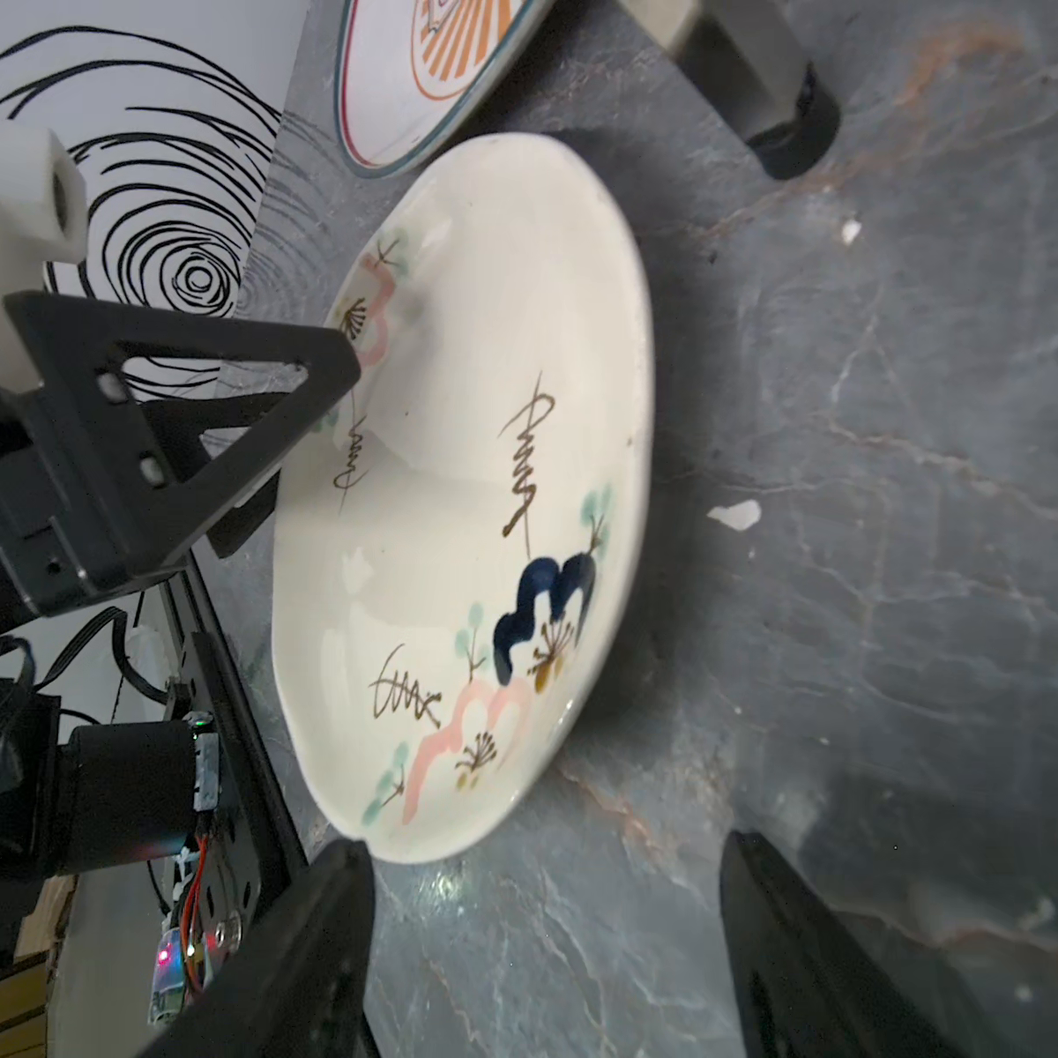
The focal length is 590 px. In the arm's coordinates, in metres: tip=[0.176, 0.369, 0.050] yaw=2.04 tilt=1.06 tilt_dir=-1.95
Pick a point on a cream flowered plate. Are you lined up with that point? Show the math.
Cream flowered plate: pixel (459, 516)
Going straight down, the gripper lands at: (685, 824)
Offset right in the image: about -0.068 m
Offset up in the image: about 0.072 m
Image right, in the arm's axes = (cos(yaw), sin(yaw)) = (cos(2.04), sin(2.04)) = (-0.452, 0.892)
Image up, in the arm's axes = (-sin(yaw), cos(yaw)) = (-0.892, -0.452)
Move = offset right * image right + offset up * image up = -0.068 * (-0.452, 0.892) + 0.072 * (-0.892, -0.452) = (-0.033, -0.093) m
Goal = tip + move = (0.176, 0.369) + (-0.033, -0.093) = (0.143, 0.276) m
Distance to move = sqrt((-0.033)^2 + (-0.093)^2) = 0.099 m
Lined up (within 0.02 m)? 0.099 >= 0.02, so no
